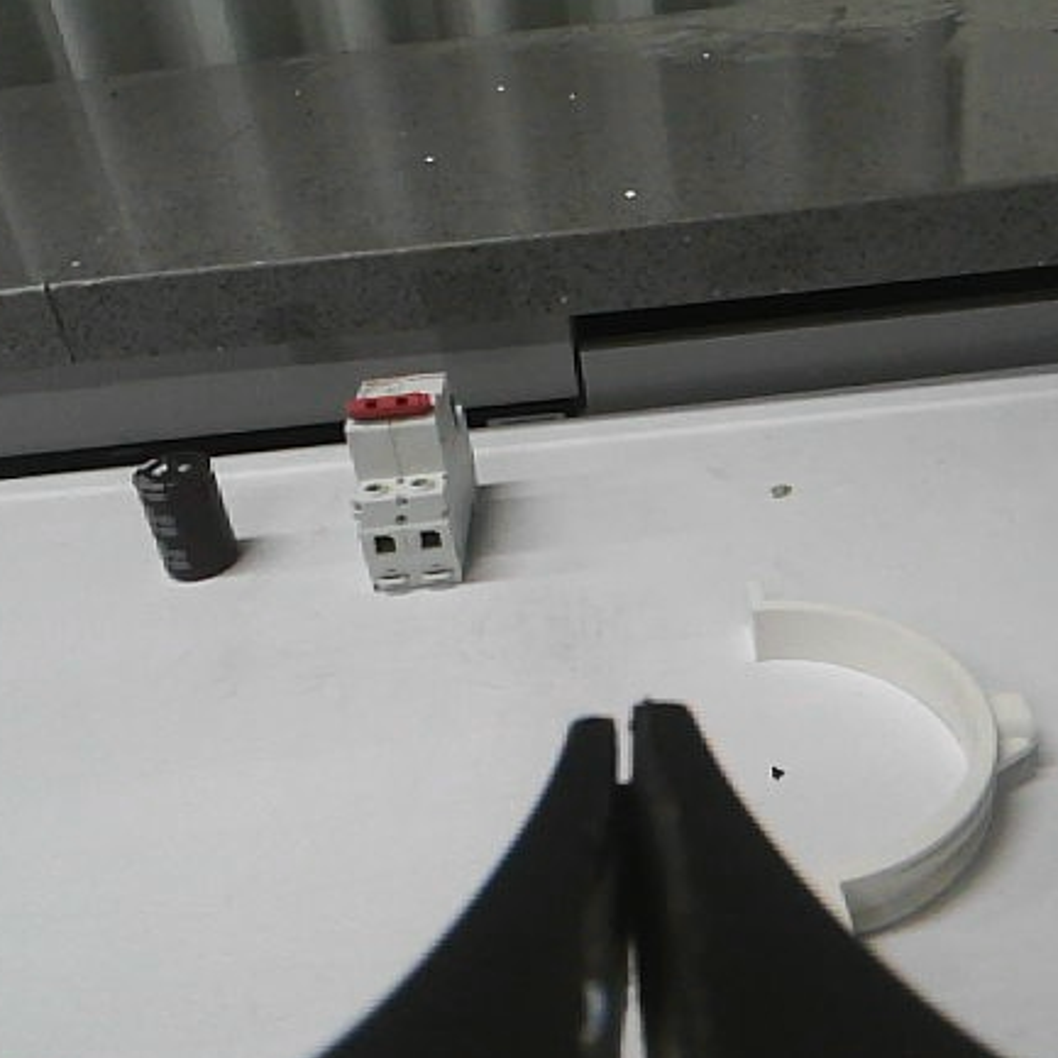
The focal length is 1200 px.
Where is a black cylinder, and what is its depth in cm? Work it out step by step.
Position in the image: (174, 485)
Endpoints: (165, 454), (206, 577)
Span in pixels = √((206 − 165)² + (577 − 454)²) = 130 px
Actual span ≈ 5.3 cm
Depth = focal length × actual span / span in pixels = 1200 × 5.3 / 130 = 48.9 cm
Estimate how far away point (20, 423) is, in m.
0.59
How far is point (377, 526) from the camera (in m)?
0.46
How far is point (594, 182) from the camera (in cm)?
58.7
